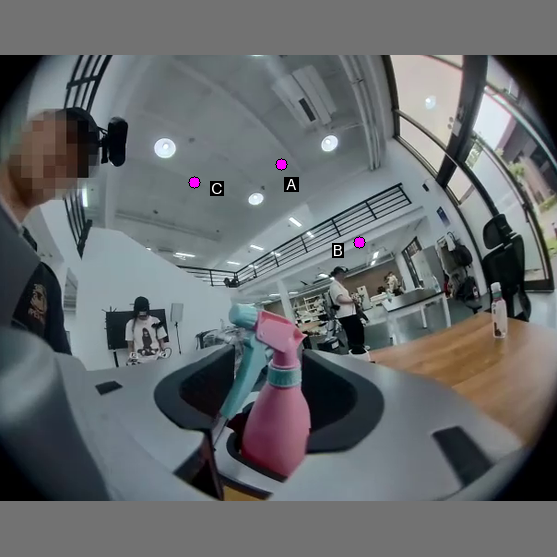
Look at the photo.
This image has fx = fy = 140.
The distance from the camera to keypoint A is 3.23m.
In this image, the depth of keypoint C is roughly 2.94m.
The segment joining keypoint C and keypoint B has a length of 4.81m.
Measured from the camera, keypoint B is 3.58m away.
